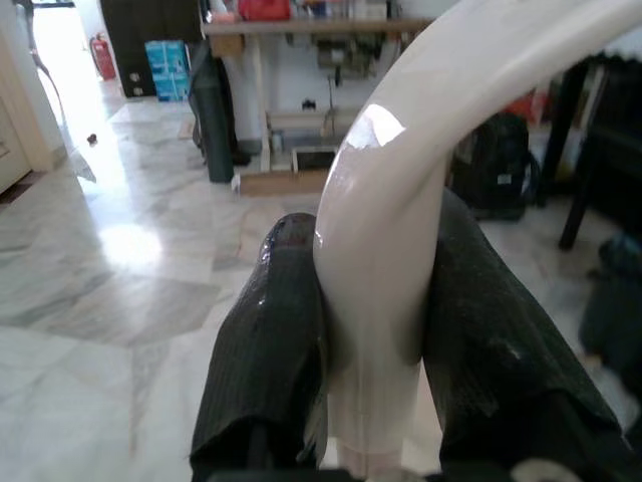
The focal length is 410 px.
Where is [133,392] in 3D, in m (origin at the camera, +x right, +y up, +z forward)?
(-0.455, -0.380, 0.959)

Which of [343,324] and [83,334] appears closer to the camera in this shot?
[343,324]

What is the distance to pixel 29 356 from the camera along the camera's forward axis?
1049mm

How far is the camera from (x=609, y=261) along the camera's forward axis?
974 millimetres

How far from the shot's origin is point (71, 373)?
39.57 inches

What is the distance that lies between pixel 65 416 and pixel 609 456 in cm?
112.3

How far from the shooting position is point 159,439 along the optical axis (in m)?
0.867

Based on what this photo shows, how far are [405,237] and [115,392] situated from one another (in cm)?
110.1

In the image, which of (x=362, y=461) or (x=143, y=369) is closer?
(x=362, y=461)

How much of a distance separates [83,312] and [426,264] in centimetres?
136.2

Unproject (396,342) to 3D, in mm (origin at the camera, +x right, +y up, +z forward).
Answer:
(13, -20, 74)

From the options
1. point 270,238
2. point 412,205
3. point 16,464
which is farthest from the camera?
point 16,464

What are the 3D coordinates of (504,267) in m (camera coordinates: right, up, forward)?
(0.031, -0.006, 0.070)

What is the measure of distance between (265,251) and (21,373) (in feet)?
4.070

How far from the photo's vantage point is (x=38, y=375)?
1.000 m

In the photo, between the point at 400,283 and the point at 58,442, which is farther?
the point at 58,442

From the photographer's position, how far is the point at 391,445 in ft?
0.319

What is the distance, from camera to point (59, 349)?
106.8cm

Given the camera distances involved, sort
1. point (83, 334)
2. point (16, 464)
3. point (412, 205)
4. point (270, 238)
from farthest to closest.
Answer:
point (83, 334)
point (16, 464)
point (270, 238)
point (412, 205)

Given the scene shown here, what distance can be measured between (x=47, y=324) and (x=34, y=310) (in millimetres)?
99

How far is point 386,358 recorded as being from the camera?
0.075 m

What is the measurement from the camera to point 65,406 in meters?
0.930

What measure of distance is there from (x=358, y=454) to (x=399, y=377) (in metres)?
0.028
